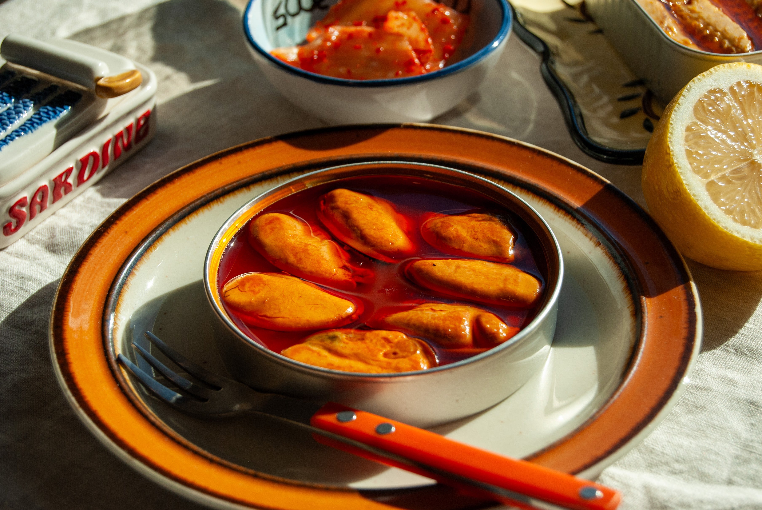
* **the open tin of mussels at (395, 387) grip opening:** 9.8 centimetres
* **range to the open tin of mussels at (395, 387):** 24.0 centimetres
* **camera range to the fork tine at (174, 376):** 26.7 centimetres
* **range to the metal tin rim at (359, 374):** 23.9 centimetres
